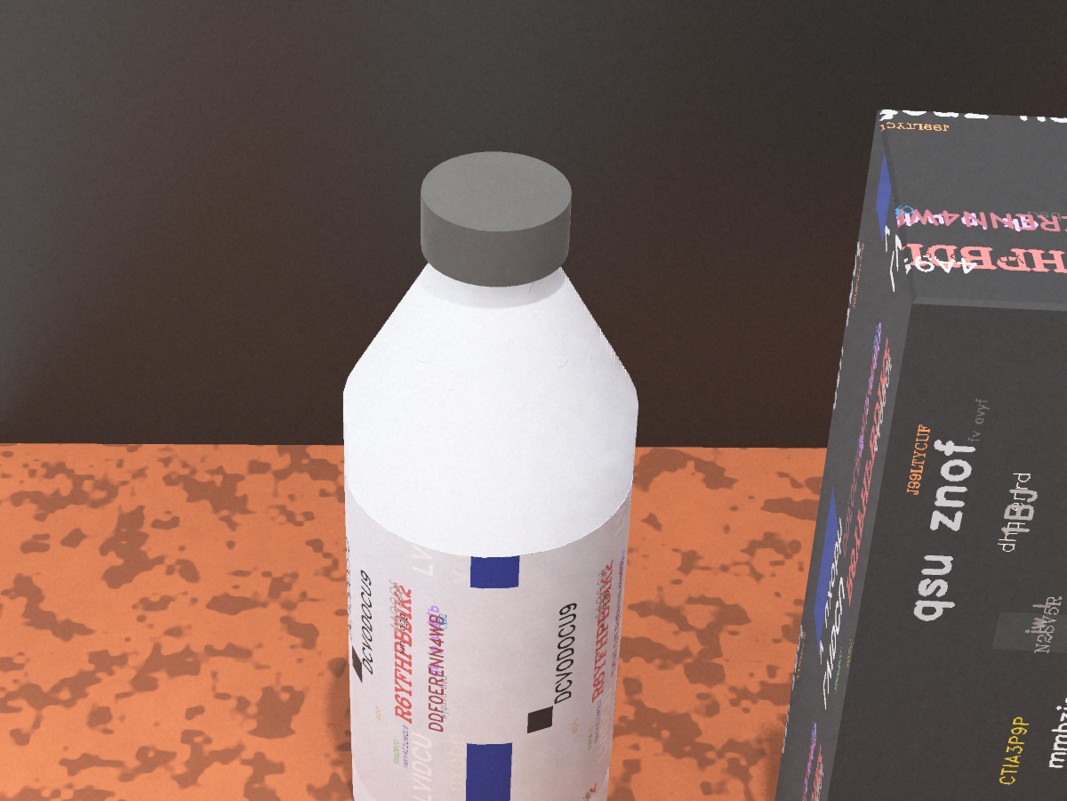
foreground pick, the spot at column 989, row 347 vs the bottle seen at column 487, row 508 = the spot at column 989, row 347
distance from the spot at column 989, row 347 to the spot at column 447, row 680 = 6.6 inches
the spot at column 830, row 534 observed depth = 16.8 inches
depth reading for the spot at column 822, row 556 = 17.2 inches
